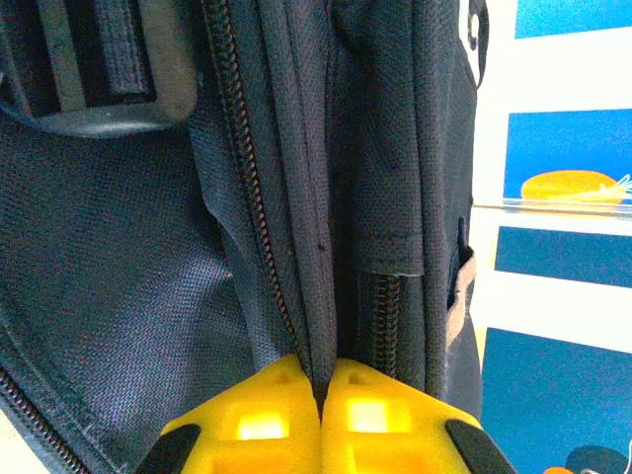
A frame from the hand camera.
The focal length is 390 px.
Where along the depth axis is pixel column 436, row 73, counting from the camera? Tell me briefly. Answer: Depth: 7.7 cm.
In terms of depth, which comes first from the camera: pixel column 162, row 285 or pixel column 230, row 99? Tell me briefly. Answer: Pixel column 230, row 99 is in front.
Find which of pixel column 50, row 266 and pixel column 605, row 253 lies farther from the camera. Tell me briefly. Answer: Pixel column 605, row 253.
